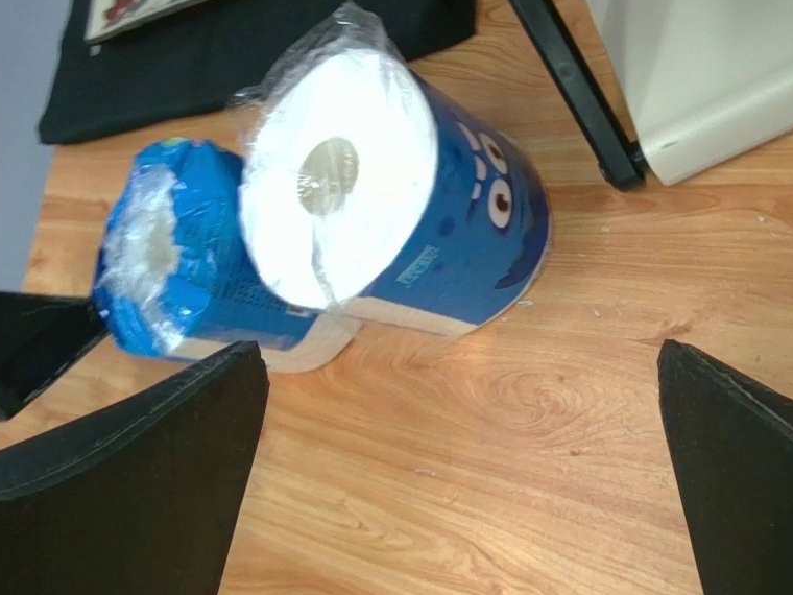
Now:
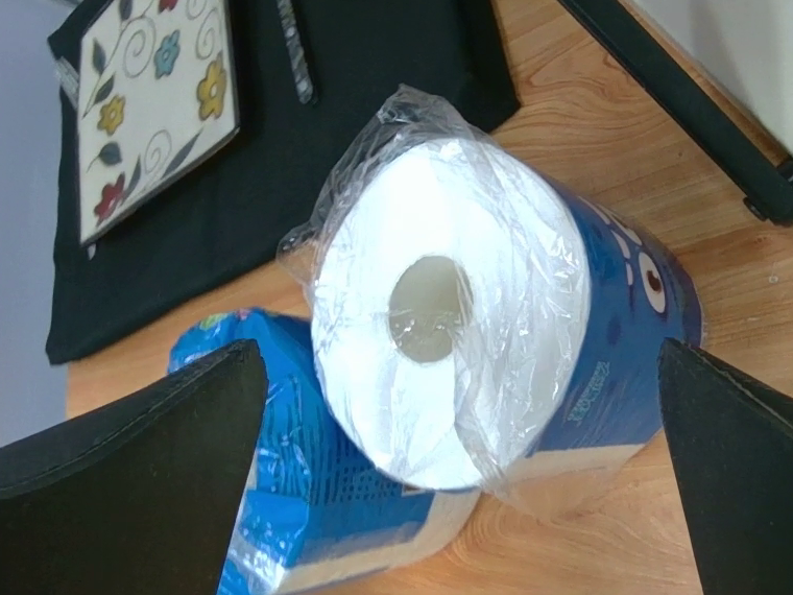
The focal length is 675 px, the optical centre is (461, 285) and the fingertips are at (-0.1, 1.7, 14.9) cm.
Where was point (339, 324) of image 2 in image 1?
[260, 170]
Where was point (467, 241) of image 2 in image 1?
[365, 134]
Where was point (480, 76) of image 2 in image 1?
out of view
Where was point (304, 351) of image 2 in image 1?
[233, 183]
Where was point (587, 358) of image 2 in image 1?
[417, 240]
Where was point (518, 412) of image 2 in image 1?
[361, 266]
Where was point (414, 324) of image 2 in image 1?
[314, 184]
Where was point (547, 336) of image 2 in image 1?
[394, 217]
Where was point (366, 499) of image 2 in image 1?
[256, 306]
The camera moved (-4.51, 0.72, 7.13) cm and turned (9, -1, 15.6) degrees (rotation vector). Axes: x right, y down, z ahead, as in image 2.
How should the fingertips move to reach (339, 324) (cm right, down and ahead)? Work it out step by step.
Match in image 1: (260, 170)
Lens distortion: small
Without the rotation = (260, 170) rotated by (-9, 1, -15.6) degrees = (265, 332)
Shift in x = 265 - 339 = -74 px
Pixels from centre = 265 - 461 = -196 px
Depth = (focal length * move right - pixels from centre * move ahead) / shift = (675 * (-4.51) - (-196) * 7.13) / (-74) = (-3044.25 - (-1397.48)) / (-74) = -1646.77 / (-74) = 22.3 cm
Right of the camera = (x - centre x) * depth / focal length = (339 - 461) * 22.3 / 675 = -4.0 cm
Down from the camera = (y - centre y) * depth / focal length = (324 - 285) * 22.3 / 675 = 1.3 cm
Offset = (right, down, depth) - fingertips = (-4.0, 1.3, 22.3) - (-0.1, 1.7, 14.9) = (-3.9, -0.4, 7.4) cm
If I closed now, would that point be between the fingertips? no
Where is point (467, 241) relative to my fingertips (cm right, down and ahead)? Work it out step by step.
Match in image 1: (365, 134)
Lens distortion: small
Without the rotation = (365, 134) rotated by (-9, 1, -15.6) degrees = (357, 270)
Shift in x = 357 - 467 = -110 px
Pixels from centre = 357 - 461 = -104 px
Depth = (focal length * move right - pixels from centre * move ahead) / shift = (675 * (-4.51) - (-104) * 7.13) / (-110) = (-3044.25 - (-741.52)) / (-110) = -2302.73 / (-110) = 20.9 cm
Right of the camera = (x - centre x) * depth / focal length = (467 - 461) * 20.9 / 675 = 0.2 cm
Down from the camera = (y - centre y) * depth / focal length = (241 - 285) * 20.9 / 675 = -1.4 cm
Offset = (right, down, depth) - fingertips = (0.2, -1.4, 20.9) - (-0.1, 1.7, 14.9) = (0.3, -3.1, 6.0) cm
If I closed now, would that point be between the fingertips? no
